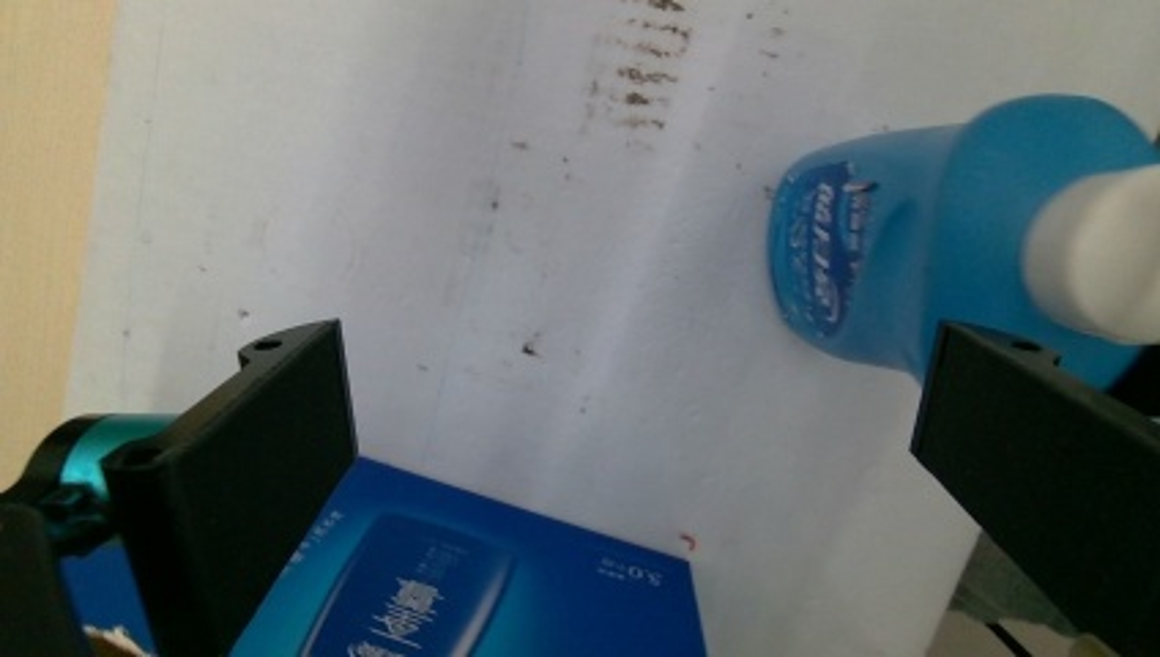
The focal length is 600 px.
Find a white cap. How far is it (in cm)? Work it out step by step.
Location: (1092, 239)
Opposite edges: (1091, 179), (1091, 332)
Span in pixels = 332 − 179 = 153 px
Real span ≈ 2.9 cm
Distance = focal length × real span ÷ span in pixels = 600 × 2.9 ÷ 153 = 11.4 cm
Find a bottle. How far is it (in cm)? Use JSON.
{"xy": [980, 223], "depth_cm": 13.0}
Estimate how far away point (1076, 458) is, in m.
0.070
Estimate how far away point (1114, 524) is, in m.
0.066
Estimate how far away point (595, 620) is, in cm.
25.2
